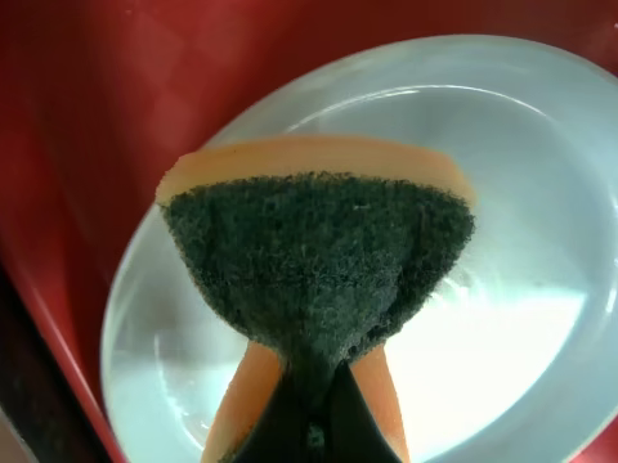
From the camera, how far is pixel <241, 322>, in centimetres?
8.1 centimetres

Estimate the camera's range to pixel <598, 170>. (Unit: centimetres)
13.5 centimetres

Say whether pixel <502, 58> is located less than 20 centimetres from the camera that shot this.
yes

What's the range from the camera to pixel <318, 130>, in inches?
4.4 inches

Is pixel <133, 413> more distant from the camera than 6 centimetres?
yes

